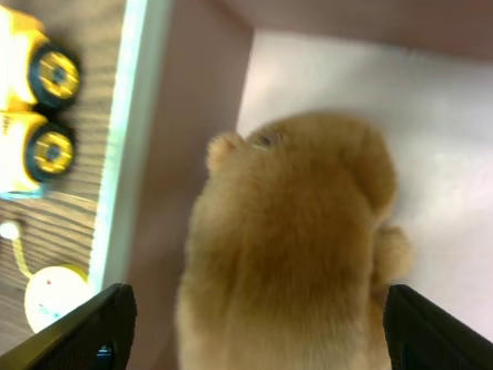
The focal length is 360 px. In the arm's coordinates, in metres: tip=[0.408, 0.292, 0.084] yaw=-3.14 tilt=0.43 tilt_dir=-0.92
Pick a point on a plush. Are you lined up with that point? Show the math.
Plush: at (289, 243)
Spot straight below the gripper: (258, 298)
Gap right in the image ≈ 0.008 m
Gap up in the image ≈ 0.016 m
Image right, in the arm's axes = (cos(yaw), sin(yaw)) = (cos(-3.14), sin(-3.14)) = (-1.000, -0.002)
Image up, in the arm's axes = (-sin(yaw), cos(yaw)) = (0.002, -1.000)
Move = gap right * image right + gap up * image up = 0.008 * (-1.000, -0.002) + 0.016 * (0.002, -1.000) = (-0.008, -0.016) m
Target = tip + move = (0.408, 0.292) + (-0.008, -0.016) = (0.400, 0.276) m
Length of the move = sqrt((-0.008)^2 + (-0.016)^2) = 0.018 m
Lined up (within 0.02 m)? 0.018 < 0.02, so yes
